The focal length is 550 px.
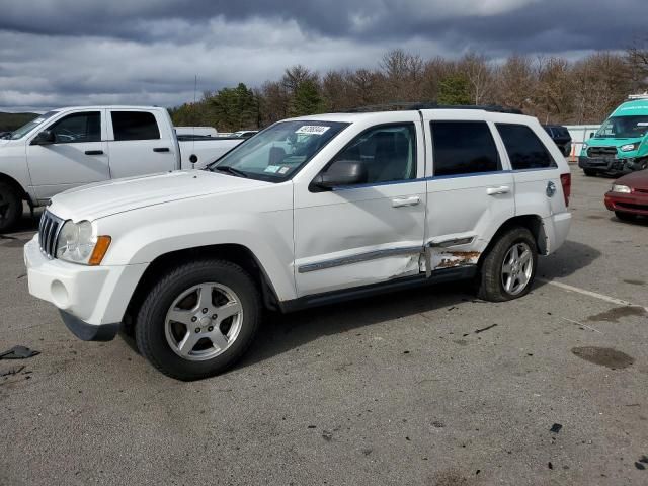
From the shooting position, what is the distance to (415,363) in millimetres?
3959

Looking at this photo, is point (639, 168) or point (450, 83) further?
point (450, 83)

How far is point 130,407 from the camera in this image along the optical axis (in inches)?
132

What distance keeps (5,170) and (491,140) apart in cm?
722

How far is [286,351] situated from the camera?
419cm

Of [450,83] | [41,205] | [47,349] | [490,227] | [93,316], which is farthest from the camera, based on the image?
[450,83]

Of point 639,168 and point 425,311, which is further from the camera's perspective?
point 639,168

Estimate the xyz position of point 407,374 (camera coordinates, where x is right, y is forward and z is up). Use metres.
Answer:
(0.58, 3.80, -0.90)

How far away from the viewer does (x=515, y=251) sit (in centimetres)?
527

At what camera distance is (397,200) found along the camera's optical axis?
4.29 meters

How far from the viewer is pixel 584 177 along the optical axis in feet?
59.6

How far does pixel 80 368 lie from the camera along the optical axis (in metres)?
3.88

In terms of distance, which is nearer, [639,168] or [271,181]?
[271,181]

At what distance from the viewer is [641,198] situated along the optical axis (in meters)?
9.06

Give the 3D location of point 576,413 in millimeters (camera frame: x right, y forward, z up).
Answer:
(1510, 3303, -1020)

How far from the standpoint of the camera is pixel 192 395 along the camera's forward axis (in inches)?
138

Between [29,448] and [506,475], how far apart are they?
8.14 ft

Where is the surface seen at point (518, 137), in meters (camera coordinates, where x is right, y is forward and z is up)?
(1.87, 5.30, 1.02)

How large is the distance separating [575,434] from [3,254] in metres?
7.14

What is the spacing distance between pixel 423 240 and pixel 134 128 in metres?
6.38

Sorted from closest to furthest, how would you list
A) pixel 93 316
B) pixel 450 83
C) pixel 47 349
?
pixel 93 316, pixel 47 349, pixel 450 83

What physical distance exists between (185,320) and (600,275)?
194 inches

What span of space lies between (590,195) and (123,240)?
12.8 metres
